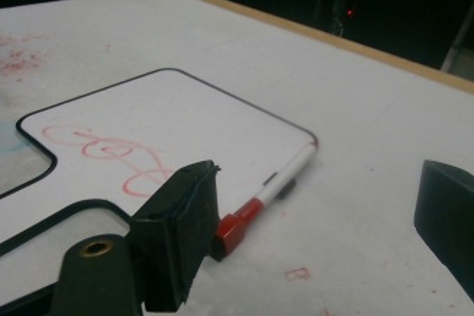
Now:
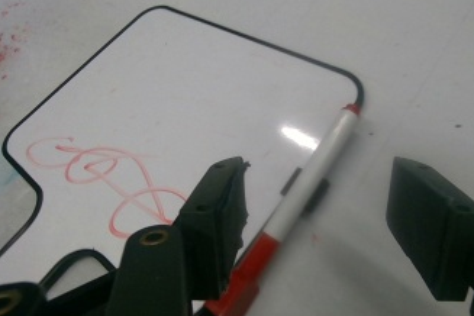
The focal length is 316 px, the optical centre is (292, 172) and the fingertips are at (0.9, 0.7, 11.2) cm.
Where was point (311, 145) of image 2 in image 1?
[284, 161]
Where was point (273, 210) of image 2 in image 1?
[259, 191]
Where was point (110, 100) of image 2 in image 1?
[129, 113]
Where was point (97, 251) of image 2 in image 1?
[111, 202]
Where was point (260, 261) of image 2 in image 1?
[251, 213]
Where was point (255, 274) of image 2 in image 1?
[247, 221]
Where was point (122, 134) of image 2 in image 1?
[138, 134]
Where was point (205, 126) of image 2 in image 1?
[207, 141]
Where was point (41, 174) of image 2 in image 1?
[57, 147]
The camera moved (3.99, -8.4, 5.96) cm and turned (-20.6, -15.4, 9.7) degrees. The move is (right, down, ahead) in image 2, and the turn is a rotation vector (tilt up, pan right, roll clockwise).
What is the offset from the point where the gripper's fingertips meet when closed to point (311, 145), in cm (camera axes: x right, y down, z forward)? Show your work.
Same point in image 1: (284, 161)
Lens distortion: small
Corrected for the turn = (284, 161) rotated by (20.6, 15.4, -9.7) degrees = (362, 32)
Shift in y = 32 - 145 = -113 px
Pixels from centre = 32 - 172 = -140 px
Depth = (focal length * move down - pixels from centre * move ahead) / shift = (316 * (-8.4) - (-140) * 5.96) / (-113) = (-2654.4 - (-834.4)) / (-113) = -1820 / (-113) = 16.1 cm
Right of the camera = (x - centre x) * depth / focal length = (311 - 292) * 16.1 / 316 = 1.0 cm
Down from the camera = (y - centre y) * depth / focal length = (145 - 172) * 16.1 / 316 = -1.4 cm
Offset = (right, down, depth) - fingertips = (1.0, -1.4, 16.1) - (0.9, 0.7, 11.2) = (0.1, -2.1, 4.9) cm
If I closed now, would that point be between the fingertips? no
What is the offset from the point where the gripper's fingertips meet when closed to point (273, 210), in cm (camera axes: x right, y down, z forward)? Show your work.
Same point in image 1: (259, 191)
Lens distortion: small
Corrected for the turn = (259, 191) rotated by (20.6, 15.4, -9.7) degrees = (339, 72)
Shift in y = 72 - 210 = -138 px
Pixels from centre = 72 - 172 = -100 px
Depth = (focal length * move down - pixels from centre * move ahead) / shift = (316 * (-8.4) - (-100) * 5.96) / (-138) = (-2654.4 - (-596)) / (-138) = -2058.4 / (-138) = 14.9 cm
Right of the camera = (x - centre x) * depth / focal length = (273 - 292) * 14.9 / 316 = -0.9 cm
Down from the camera = (y - centre y) * depth / focal length = (210 - 172) * 14.9 / 316 = 1.8 cm
Offset = (right, down, depth) - fingertips = (-0.9, 1.8, 14.9) - (0.9, 0.7, 11.2) = (-1.8, 1.1, 3.7) cm
If I closed now, would that point be between the fingertips? no
